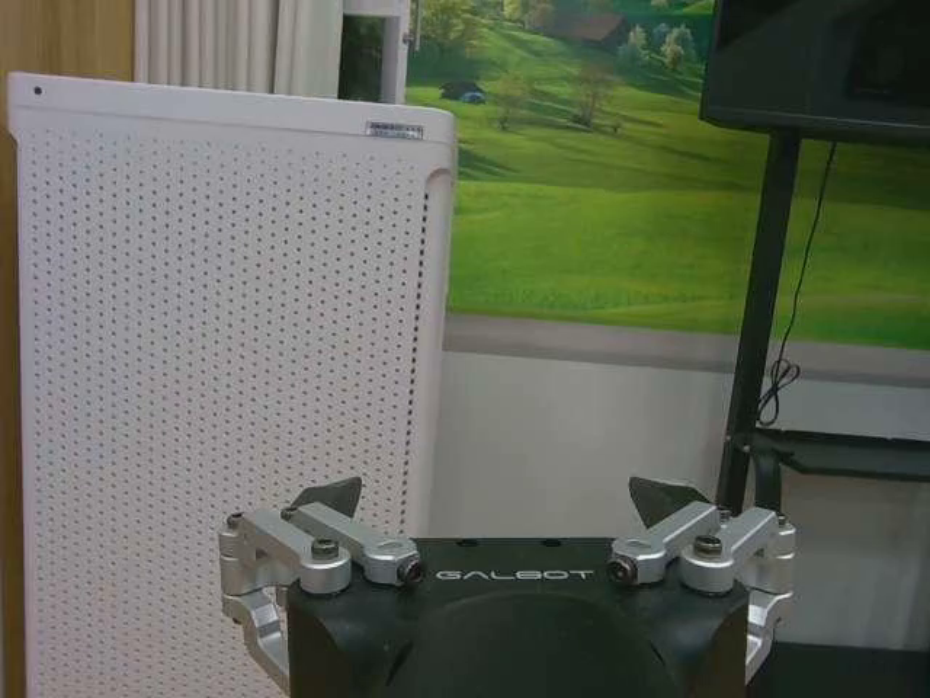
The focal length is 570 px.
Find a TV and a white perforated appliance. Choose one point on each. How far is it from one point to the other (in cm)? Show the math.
TV: at (824, 69), depth ≈ 93.2 cm
White perforated appliance: at (234, 250), depth ≈ 72.8 cm
Gap in the image plane ≈ 94.7 cm
Depth gap = 93.2 - 72.8 = 20.4 cm
Straight-line distance = √(gap in the image plane² + depth gap²) = √(94.7² + 20.4²) = 96.9 cm
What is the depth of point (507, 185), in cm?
122.2
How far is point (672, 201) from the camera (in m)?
1.218
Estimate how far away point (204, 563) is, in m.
0.790
